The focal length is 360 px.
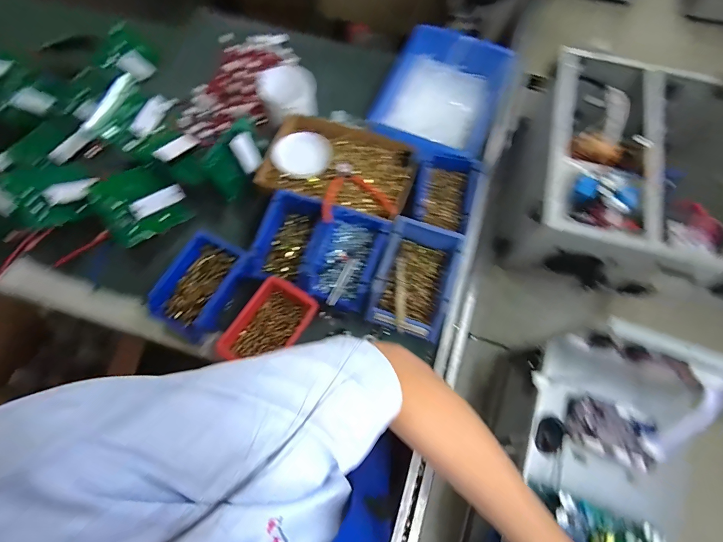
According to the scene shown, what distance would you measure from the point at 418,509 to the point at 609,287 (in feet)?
1.599

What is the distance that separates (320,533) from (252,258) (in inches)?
17.78

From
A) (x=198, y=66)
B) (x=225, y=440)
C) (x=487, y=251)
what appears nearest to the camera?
(x=225, y=440)

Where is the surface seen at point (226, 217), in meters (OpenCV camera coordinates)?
(-0.263, -0.104, 0.709)

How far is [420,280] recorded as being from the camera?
0.642 meters

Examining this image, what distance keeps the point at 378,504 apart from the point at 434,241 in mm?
396

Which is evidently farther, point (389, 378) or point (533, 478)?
point (533, 478)

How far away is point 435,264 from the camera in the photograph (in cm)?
65.2

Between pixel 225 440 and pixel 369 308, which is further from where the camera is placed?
pixel 369 308

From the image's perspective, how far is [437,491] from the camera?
571 millimetres

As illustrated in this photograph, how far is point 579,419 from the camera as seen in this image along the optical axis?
42.9cm

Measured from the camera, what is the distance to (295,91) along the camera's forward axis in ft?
2.337

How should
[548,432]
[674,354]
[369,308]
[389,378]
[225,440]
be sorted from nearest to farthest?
[225,440] → [389,378] → [674,354] → [548,432] → [369,308]

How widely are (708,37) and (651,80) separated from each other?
1.689 ft

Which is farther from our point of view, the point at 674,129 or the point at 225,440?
the point at 674,129

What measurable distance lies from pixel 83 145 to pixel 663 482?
112.3cm

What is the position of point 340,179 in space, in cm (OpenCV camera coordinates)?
(-3.7, -16.7, 66.3)

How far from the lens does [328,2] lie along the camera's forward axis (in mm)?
1592

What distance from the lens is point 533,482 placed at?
41.2cm

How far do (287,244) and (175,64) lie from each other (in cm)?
51.8

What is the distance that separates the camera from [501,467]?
30.3 cm

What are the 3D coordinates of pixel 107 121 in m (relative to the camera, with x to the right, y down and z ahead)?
(-0.551, -0.325, 0.790)

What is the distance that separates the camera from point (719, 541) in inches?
22.74
